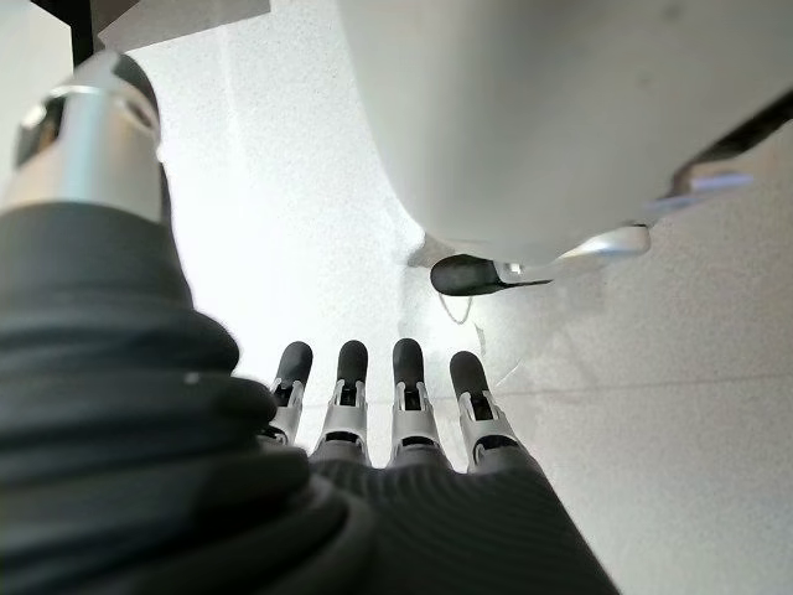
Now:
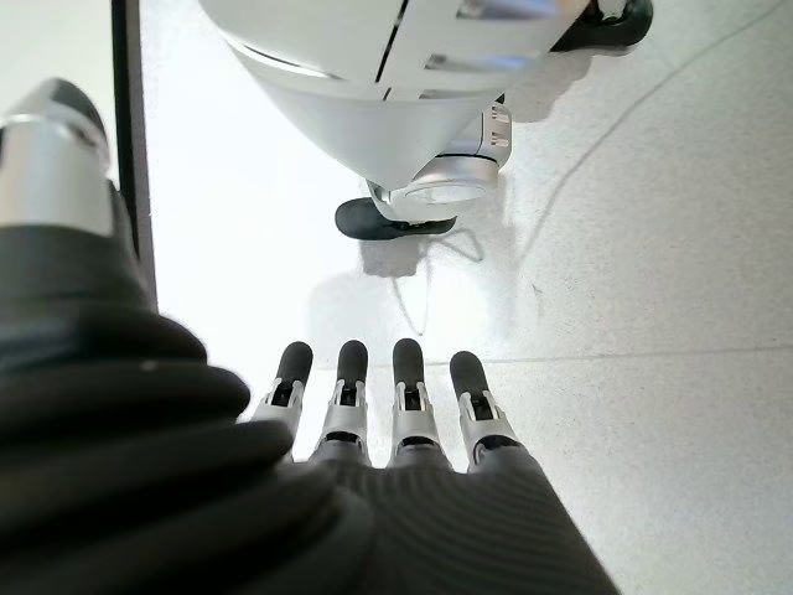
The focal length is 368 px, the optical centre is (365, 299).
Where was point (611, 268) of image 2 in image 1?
[554, 302]
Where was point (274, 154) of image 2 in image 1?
[241, 210]
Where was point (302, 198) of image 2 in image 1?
[268, 249]
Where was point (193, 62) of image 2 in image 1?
[167, 132]
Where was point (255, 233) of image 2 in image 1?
[229, 282]
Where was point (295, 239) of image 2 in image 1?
[264, 286]
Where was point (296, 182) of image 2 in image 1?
[262, 235]
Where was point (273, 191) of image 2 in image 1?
[242, 243]
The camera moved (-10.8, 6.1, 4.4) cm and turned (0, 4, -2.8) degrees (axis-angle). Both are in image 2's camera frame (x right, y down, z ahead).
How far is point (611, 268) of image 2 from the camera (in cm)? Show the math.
Same point in image 1: (554, 302)
Lens distortion: small
Without the rotation = (554, 302) rotated by (0, -4, 2.8) degrees = (522, 310)
Parallax in x = 522 − 611 = -89 px
Pixels from centre = 522 − 365 = 157 px
Depth = (focal length × move right − pixels from centre × move ahead) / parallax = (368 × (-10.8) − 157 × 4.4) / (-89) = (-3974.4 − 690.8) / (-89) = -4665.2 / (-89) = 52.4 cm
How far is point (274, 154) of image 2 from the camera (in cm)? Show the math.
Same point in image 1: (241, 210)
Lens distortion: small
Without the rotation = (241, 210) rotated by (0, -4, 2.8) degrees = (216, 201)
Parallax in x = 216 − 274 = -58 px
Pixels from centre = 216 − 365 = -149 px
Depth = (focal length × move right − pixels from centre × move ahead) / parallax = (368 × (-10.8) − (-149) × 4.4) / (-58) = (-3974.4 − (-655.6)) / (-58) = -3318.8 / (-58) = 57.2 cm
